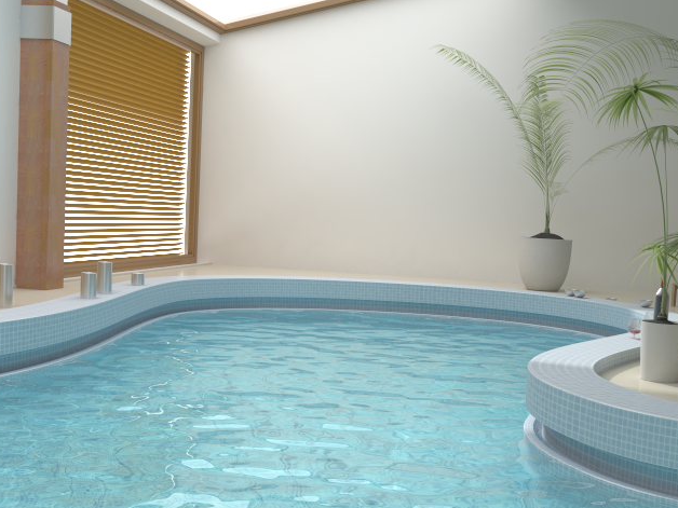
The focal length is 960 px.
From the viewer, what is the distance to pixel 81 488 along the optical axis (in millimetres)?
3699

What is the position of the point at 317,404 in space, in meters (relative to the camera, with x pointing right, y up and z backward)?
(-0.12, -0.86, -5.43)

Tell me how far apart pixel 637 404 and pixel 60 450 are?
2.51 m

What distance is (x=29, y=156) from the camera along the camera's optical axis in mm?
8722

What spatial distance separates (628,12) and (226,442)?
9.76 meters

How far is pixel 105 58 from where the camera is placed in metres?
11.3

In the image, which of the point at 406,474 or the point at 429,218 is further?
the point at 429,218

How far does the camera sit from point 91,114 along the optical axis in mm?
11131

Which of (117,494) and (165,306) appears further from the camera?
(165,306)

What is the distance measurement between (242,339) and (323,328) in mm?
1171

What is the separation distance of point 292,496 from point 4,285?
4280 mm

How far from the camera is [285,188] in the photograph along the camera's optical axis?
43.9ft

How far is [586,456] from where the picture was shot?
14.1 ft

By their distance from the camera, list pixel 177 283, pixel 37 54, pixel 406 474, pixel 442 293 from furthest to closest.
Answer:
pixel 442 293, pixel 177 283, pixel 37 54, pixel 406 474

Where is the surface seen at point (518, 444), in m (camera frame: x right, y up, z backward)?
(0.89, -0.94, -4.64)

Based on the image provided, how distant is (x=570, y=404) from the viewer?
4.26m

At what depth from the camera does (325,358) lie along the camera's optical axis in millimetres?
7145

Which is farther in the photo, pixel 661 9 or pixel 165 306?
pixel 661 9

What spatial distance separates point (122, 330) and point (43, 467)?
4.30 meters

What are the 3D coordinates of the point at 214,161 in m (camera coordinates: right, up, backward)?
(-1.72, 1.29, -13.58)

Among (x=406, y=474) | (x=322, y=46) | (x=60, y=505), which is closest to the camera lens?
(x=60, y=505)

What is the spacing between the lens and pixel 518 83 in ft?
41.4

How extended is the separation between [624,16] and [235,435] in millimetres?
9588
